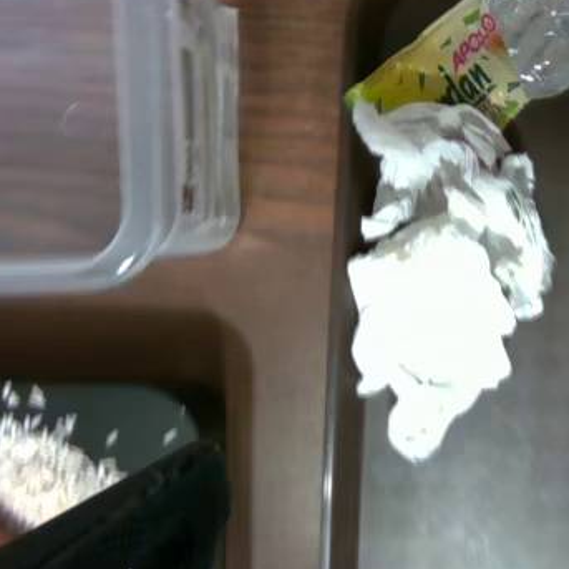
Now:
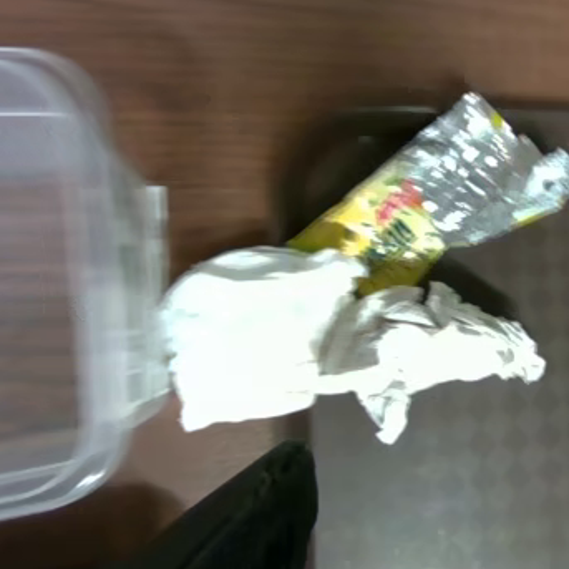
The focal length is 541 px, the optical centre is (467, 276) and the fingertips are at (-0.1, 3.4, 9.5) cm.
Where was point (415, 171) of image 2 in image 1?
[499, 8]
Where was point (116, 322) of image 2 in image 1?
[175, 130]
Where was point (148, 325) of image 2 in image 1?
[214, 150]
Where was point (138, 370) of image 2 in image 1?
[194, 182]
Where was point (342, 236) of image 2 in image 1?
[416, 81]
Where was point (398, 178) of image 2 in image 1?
[480, 15]
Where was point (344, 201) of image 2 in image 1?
[419, 40]
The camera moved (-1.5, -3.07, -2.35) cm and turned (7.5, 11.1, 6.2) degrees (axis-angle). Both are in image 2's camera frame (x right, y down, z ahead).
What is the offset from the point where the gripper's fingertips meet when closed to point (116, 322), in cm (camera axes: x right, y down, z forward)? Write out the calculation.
In image 1: (175, 130)
Lens distortion: small
Corrected for the turn = (175, 130) rotated by (-7.5, -11.1, -6.2) degrees = (19, 231)
Parallax in x = 19 - 116 = -97 px
Pixels from centre = 19 - 467 = -448 px
Depth = (focal length * move right - pixels from centre * move ahead) / parallax = (541 * (-1.5) - (-448) * (-2.35)) / (-97) = (-811.5 - 1052.8) / (-97) = -1864.3 / (-97) = 19.2 cm
Right of the camera ≈ -12.6 cm
Down from the camera ≈ 1.7 cm
Offset = (right, down, depth) - fingertips = (-12.6, 1.7, 19.2) - (-0.1, 3.4, 9.5) = (-12.5, -1.7, 9.7) cm
If I closed now, would that point be between the fingertips? no
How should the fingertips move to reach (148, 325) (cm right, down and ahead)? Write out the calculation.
In image 1: (214, 150)
Lens distortion: small
Corrected for the turn = (214, 150) rotated by (-7.5, -11.1, -6.2) degrees = (68, 249)
Parallax in x = 68 - 148 = -80 px
Pixels from centre = 68 - 467 = -399 px
Depth = (focal length * move right - pixels from centre * move ahead) / parallax = (541 * (-1.5) - (-399) * (-2.35)) / (-80) = (-811.5 - 937.65) / (-80) = -1749.15 / (-80) = 21.9 cm
Right of the camera ≈ -13.1 cm
Down from the camera ≈ 2.0 cm
Offset = (right, down, depth) - fingertips = (-13.1, 2.0, 21.9) - (-0.1, 3.4, 9.5) = (-13.0, -1.4, 12.4) cm
If I closed now, would that point be between the fingertips? no
